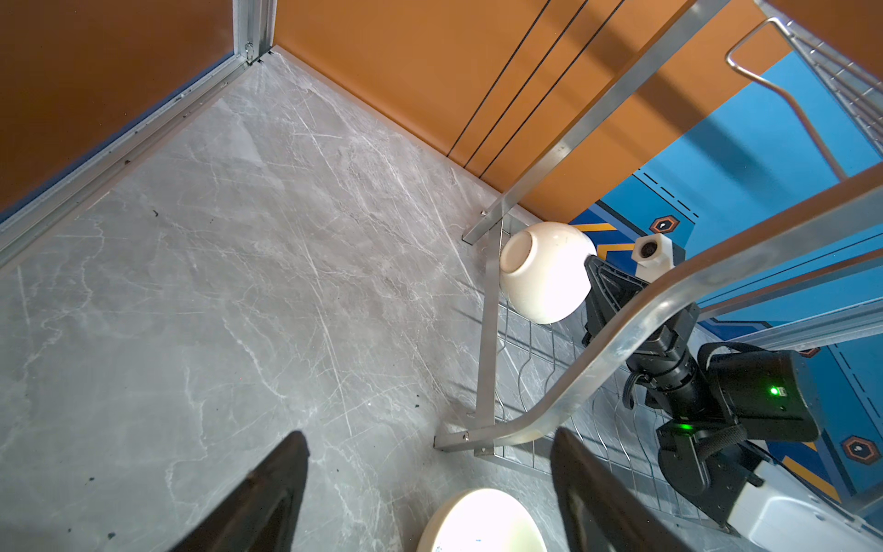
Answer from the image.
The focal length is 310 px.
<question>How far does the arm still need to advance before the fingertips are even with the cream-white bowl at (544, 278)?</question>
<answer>23.1 cm</answer>
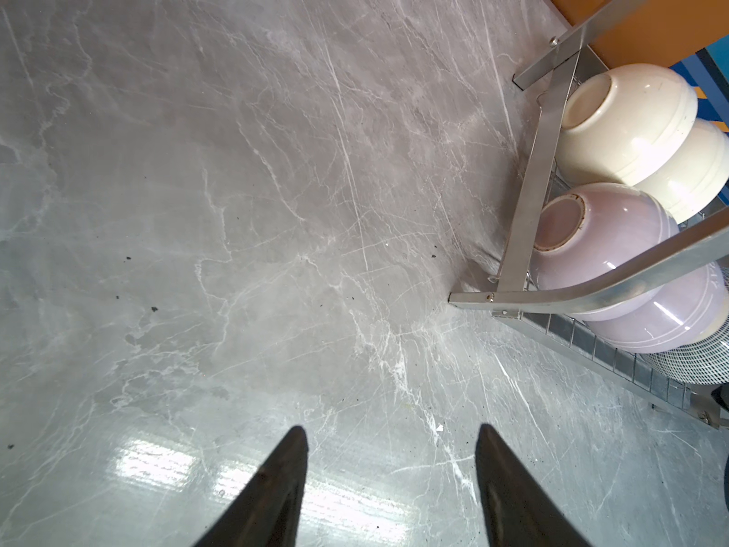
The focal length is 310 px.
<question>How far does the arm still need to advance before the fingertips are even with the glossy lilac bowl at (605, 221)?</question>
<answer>15.3 cm</answer>
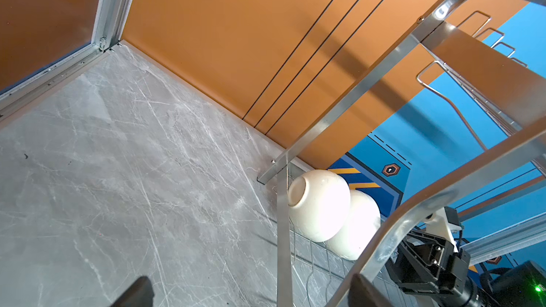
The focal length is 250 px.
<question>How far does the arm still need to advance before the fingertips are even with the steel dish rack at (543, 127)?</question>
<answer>7.6 cm</answer>
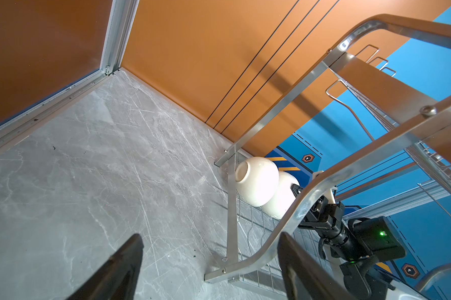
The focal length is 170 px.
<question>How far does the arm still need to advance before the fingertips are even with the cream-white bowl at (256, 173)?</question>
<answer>24.9 cm</answer>
